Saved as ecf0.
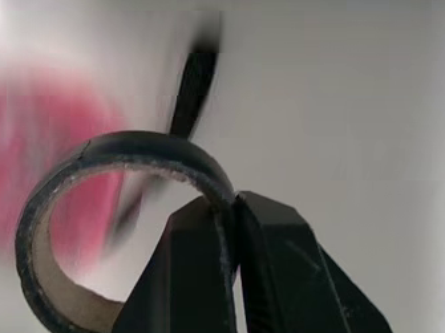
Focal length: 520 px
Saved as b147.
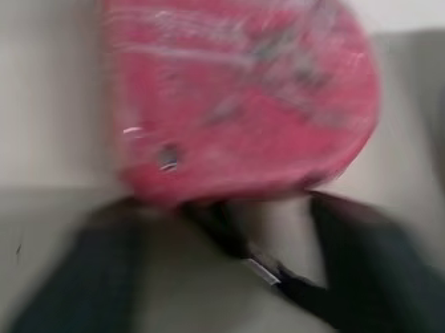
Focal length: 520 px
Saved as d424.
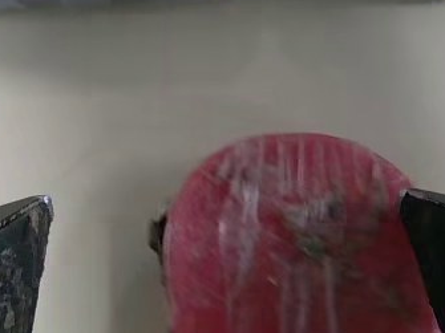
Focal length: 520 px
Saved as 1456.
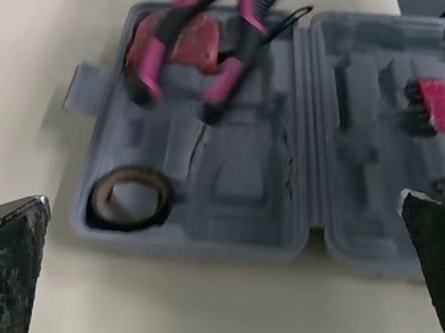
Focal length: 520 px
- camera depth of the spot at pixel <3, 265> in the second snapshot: 9 centimetres.
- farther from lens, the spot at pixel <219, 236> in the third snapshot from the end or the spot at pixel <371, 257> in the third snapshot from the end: The spot at pixel <219, 236> in the third snapshot from the end.
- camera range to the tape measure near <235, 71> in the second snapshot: 10 centimetres.
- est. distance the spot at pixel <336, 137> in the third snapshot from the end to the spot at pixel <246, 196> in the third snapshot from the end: 2 centimetres.
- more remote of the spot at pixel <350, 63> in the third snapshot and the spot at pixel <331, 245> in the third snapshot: The spot at pixel <350, 63> in the third snapshot.
